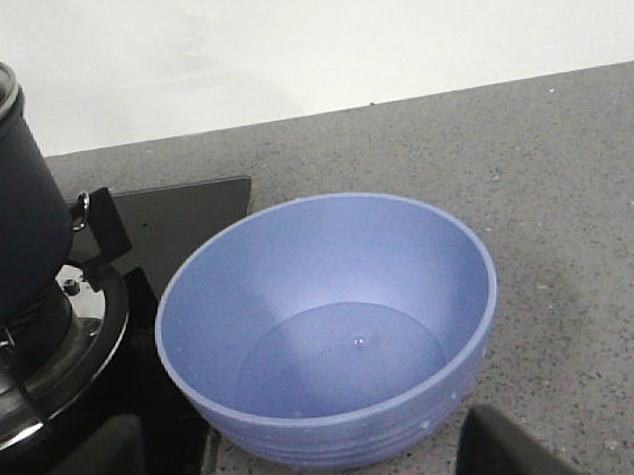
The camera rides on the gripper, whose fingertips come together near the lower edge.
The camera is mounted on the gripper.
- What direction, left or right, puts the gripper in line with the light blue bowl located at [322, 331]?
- right
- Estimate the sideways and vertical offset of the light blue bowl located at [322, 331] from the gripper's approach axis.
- right 1.1 centimetres; down 7.7 centimetres
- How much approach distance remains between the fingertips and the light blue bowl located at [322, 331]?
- about 21.8 centimetres
